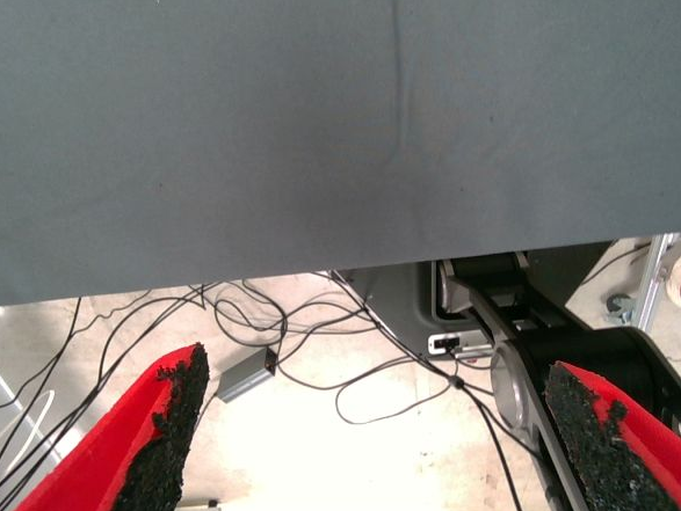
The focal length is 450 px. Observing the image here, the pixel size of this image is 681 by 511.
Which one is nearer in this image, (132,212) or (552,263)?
(132,212)

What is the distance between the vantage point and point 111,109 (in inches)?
8.35

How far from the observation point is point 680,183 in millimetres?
246

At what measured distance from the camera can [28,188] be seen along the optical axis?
0.230 m

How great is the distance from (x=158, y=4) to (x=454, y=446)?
180.0cm

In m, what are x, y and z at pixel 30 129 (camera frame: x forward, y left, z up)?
(0.215, 0.150, 0.061)

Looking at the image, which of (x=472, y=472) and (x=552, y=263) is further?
(x=472, y=472)

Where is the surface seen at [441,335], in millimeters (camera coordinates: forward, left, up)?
(1026, -230, -182)

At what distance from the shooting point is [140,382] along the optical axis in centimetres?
7.7

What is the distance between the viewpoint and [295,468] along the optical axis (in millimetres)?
1752

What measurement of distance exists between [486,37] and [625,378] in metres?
0.465

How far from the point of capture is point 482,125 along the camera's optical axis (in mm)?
225

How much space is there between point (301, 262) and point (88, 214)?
0.384 ft

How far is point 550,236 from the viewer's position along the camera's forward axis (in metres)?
0.260

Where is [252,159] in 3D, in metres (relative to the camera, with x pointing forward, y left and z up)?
(0.228, 0.045, 0.049)

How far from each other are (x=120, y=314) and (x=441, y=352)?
90.7cm

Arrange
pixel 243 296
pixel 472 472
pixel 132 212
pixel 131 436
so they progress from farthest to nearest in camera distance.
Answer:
pixel 472 472 → pixel 243 296 → pixel 132 212 → pixel 131 436

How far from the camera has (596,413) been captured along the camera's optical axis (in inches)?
3.08

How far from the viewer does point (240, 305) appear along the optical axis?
132.5cm

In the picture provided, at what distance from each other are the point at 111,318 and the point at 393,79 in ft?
4.315

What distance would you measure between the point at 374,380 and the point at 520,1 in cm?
140.8

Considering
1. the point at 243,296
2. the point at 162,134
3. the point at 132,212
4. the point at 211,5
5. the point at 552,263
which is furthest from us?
the point at 243,296

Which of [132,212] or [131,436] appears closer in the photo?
[131,436]
